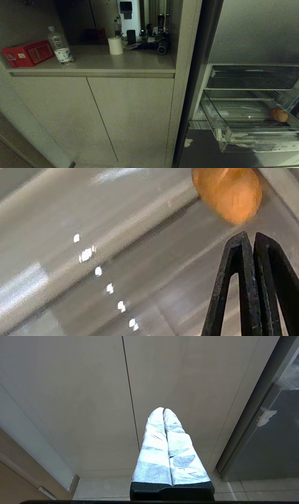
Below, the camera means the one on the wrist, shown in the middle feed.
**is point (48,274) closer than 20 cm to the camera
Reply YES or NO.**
NO.

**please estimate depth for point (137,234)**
Roughly 41.3 cm from the viewpoint.

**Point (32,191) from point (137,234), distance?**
Just about 12.8 cm.

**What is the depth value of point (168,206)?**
It's 40.3 cm away.

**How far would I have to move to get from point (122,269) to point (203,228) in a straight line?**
About 10.8 cm.

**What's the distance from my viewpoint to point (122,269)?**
About 42.1 cm from the camera.

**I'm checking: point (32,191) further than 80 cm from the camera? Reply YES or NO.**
NO.

